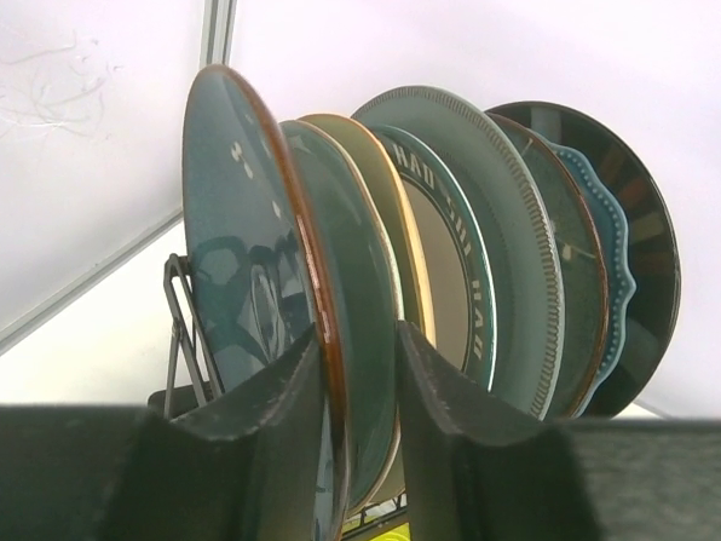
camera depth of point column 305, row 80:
67 cm
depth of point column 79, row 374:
50 cm
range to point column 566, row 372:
23 cm
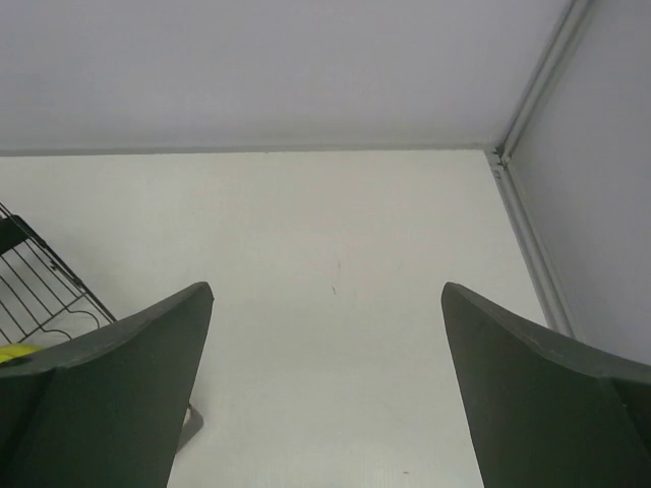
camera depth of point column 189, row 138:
73 cm
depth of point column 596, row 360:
8 cm
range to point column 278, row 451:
45 cm
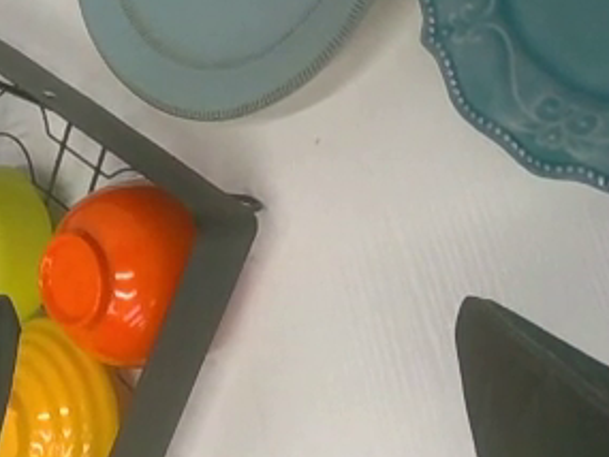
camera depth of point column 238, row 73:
43 cm
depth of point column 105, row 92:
53 cm
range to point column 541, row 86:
37 cm
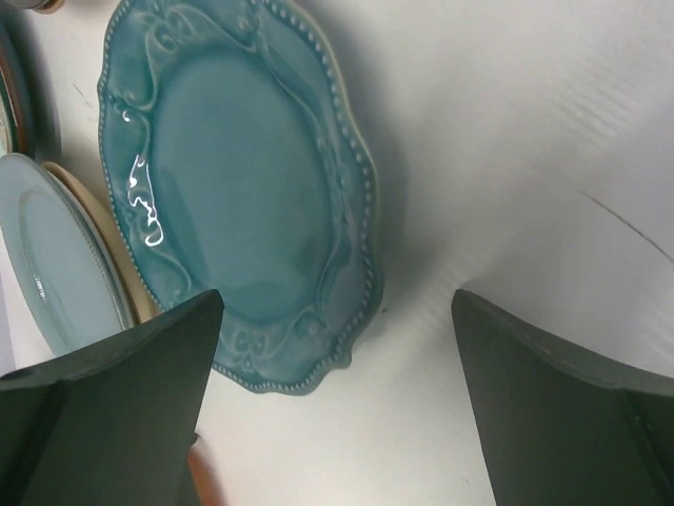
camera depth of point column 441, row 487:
18 cm
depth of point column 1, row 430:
5 cm
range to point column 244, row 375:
22 cm
